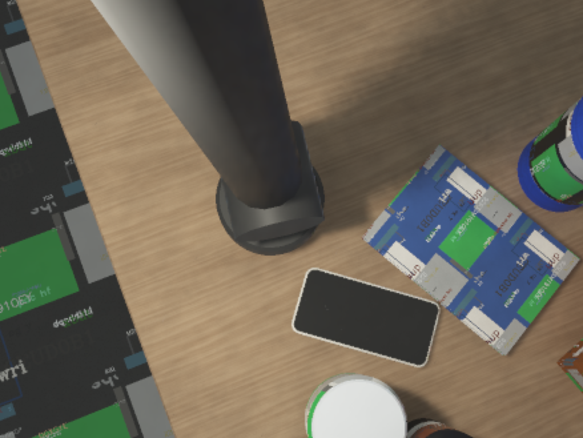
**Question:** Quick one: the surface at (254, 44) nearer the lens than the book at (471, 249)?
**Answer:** yes

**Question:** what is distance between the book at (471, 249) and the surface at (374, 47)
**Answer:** 24.4 centimetres

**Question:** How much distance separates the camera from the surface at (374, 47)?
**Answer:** 83.6 centimetres

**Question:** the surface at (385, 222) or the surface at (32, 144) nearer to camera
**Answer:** the surface at (385, 222)

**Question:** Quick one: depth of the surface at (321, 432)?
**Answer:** 66.0 centimetres

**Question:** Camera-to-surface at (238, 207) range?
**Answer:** 67.3 centimetres

